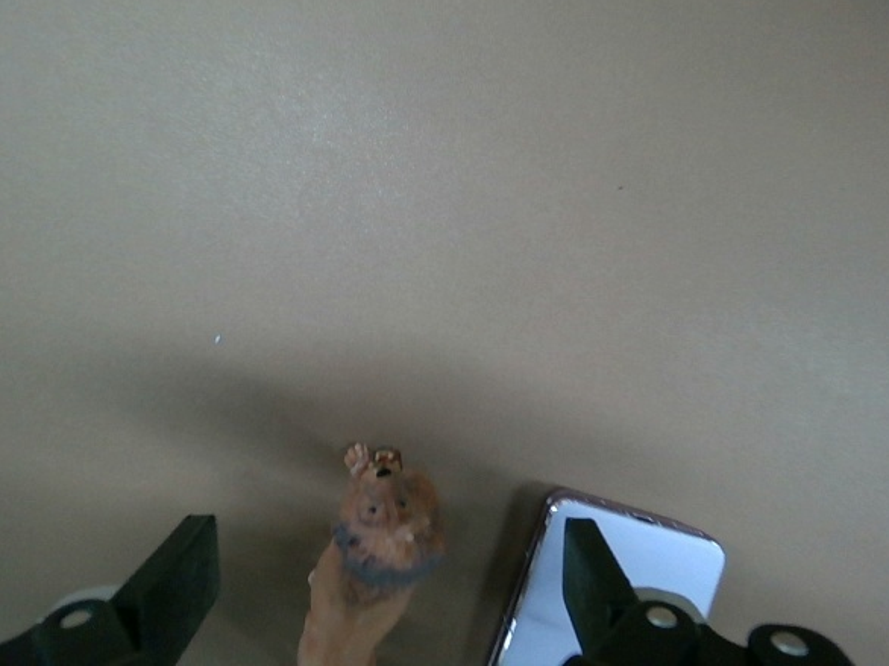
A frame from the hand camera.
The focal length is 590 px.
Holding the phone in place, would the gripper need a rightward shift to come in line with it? yes
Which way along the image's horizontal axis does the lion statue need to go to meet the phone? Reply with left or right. right
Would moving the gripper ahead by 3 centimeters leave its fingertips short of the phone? yes
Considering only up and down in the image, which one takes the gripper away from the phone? up
